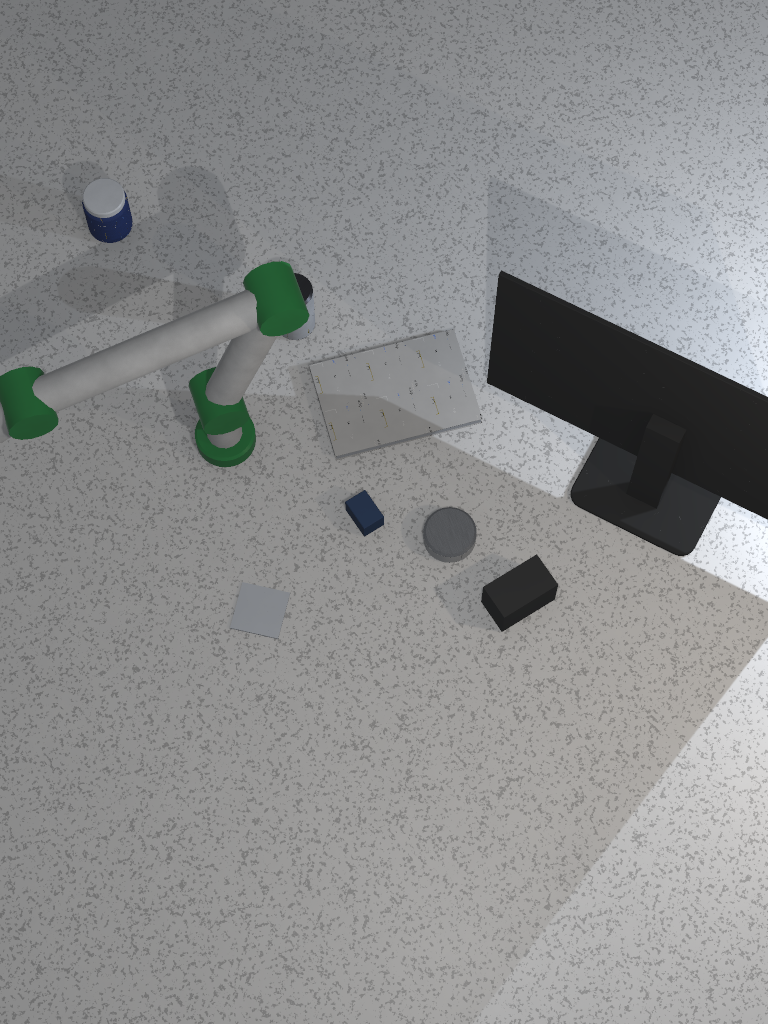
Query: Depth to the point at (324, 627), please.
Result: Approximately 3.21 m
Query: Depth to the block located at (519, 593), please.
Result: Approximately 3.15 m
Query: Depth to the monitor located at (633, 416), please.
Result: Approximately 3.08 m
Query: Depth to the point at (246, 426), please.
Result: Approximately 3.30 m
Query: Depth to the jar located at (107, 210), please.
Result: Approximately 3.37 m
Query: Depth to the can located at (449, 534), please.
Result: Approximately 3.23 m
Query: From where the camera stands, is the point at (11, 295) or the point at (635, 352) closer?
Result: The point at (635, 352)
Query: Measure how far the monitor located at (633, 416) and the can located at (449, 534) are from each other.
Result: Approximately 0.36 m
